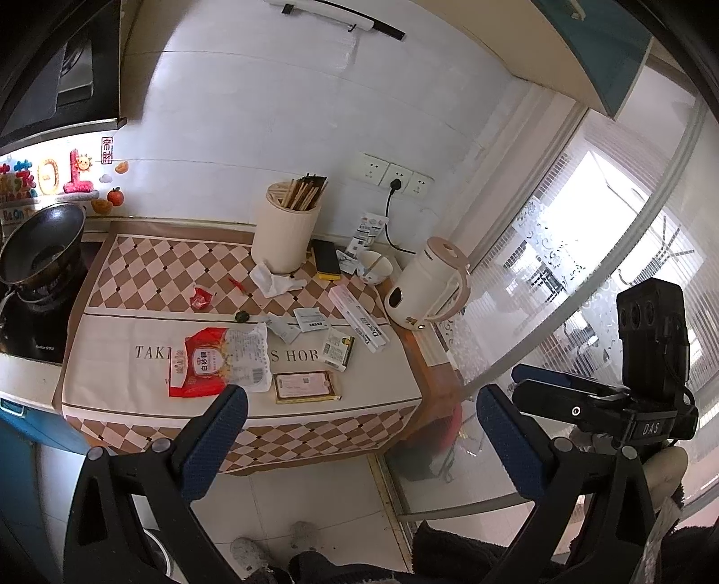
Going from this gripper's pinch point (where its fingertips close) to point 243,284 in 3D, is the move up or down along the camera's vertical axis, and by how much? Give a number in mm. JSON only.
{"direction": "up", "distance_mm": 84}

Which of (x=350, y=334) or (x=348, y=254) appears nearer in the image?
(x=350, y=334)

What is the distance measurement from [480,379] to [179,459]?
0.92 meters

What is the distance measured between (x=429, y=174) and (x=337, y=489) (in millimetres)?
1364

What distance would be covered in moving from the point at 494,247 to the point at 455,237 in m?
0.15

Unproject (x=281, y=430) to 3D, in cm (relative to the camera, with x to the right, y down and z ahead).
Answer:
(-16.5, 27.4, 52.7)

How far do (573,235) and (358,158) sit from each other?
649mm

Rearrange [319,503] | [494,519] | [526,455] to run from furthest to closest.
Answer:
[319,503] > [494,519] > [526,455]

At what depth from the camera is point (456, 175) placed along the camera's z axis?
2.737ft

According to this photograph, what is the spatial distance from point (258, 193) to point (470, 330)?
80.4 cm

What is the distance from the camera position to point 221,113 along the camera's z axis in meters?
0.49

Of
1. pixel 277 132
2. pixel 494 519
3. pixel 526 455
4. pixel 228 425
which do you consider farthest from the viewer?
pixel 494 519

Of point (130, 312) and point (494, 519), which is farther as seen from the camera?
point (494, 519)

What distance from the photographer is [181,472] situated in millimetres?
62

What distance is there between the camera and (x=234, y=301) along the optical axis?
2.088 feet

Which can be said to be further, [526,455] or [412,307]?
[412,307]

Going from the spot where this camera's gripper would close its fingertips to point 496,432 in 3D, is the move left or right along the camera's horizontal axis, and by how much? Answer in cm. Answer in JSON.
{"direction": "right", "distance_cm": 5.9}

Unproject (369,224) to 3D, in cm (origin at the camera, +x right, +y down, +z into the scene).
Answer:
(3.6, -25.2, 85.9)

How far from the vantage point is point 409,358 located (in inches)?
29.37

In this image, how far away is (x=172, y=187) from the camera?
23.26 inches

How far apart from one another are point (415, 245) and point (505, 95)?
683mm

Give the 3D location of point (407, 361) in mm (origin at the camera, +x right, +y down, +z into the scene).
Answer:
(135, 161, 731)

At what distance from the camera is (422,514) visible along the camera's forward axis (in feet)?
3.10

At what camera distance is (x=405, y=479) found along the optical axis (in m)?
1.11

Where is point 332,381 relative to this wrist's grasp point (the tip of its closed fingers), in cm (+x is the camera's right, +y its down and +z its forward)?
(-5.6, 14.0, 45.6)

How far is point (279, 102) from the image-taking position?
52.4cm

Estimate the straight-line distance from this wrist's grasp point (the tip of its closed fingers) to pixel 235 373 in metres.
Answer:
0.46
